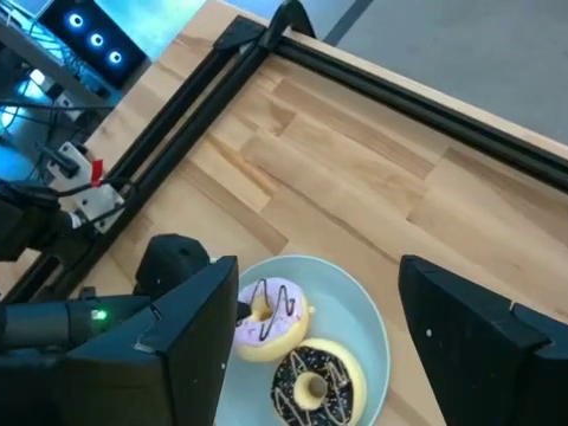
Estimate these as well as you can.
| the light blue plate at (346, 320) left/right of gripper | right |
| jaw tips to the donut at (320, 379) forward along the gripper's axis | 16.3 cm |
| tool-frame up/down offset to the light blue plate | 16.8 cm down |
| the light blue plate camera depth | 36.2 cm |
